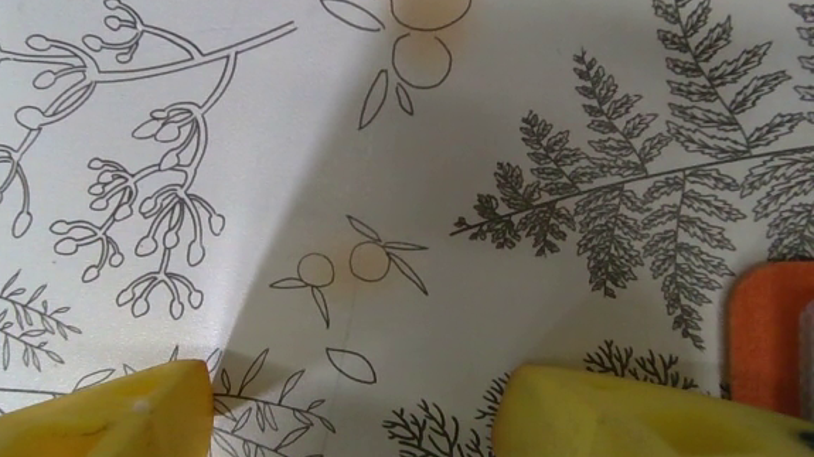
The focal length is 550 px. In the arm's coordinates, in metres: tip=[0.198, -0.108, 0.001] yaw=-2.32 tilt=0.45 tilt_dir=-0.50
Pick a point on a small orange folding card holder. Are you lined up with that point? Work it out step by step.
Small orange folding card holder: at (770, 323)
Where the gripper would land: (376, 382)
Gap right in the picture ≈ 0.059 m
Gap up in the picture ≈ 0.013 m
Picture right, in the arm's axes = (cos(yaw), sin(yaw)) = (cos(-2.32), sin(-2.32)) = (-0.681, -0.732)
Picture up, in the arm's axes = (-sin(yaw), cos(yaw)) = (0.732, -0.681)
Move = gap right · picture right + gap up · picture up = 0.059 · (-0.681, -0.732) + 0.013 · (0.732, -0.681) = (-0.031, -0.052) m
New position = tip + move = (0.198, -0.108) + (-0.031, -0.052) = (0.167, -0.160) m
Distance to move = √((-0.031)² + (-0.052)²) = 0.061 m
Lined up (within 0.02 m)? 0.061 ≥ 0.02, so no
